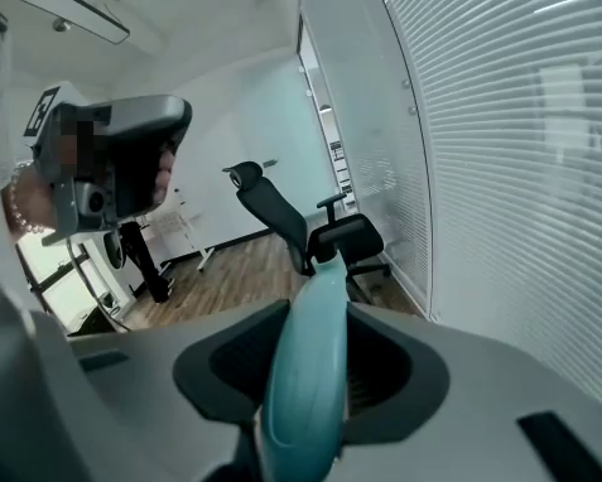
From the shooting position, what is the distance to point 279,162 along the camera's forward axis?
95.61 inches

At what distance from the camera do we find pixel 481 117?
28.4cm

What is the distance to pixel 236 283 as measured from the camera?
202.9cm

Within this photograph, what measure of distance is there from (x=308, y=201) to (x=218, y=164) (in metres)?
1.375

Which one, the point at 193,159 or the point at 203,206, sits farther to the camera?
the point at 203,206

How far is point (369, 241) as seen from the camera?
1.047m

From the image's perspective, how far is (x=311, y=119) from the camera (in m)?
2.192

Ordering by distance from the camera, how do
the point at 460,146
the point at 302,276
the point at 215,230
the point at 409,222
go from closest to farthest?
the point at 460,146, the point at 409,222, the point at 302,276, the point at 215,230

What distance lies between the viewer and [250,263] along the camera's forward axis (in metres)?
2.322

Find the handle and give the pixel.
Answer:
[304, 387]

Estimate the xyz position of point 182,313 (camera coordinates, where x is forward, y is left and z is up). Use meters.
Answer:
(1.786, 1.211, -0.766)

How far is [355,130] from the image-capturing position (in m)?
1.119

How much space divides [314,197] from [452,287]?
7.193 ft

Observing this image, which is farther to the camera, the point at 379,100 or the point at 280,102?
the point at 280,102

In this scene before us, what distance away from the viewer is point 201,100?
202.7cm

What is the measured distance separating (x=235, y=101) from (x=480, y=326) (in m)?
3.097

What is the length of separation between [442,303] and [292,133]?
2.442 meters

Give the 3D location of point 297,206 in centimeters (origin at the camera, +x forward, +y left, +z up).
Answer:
(269.7, 5.9, 49.8)
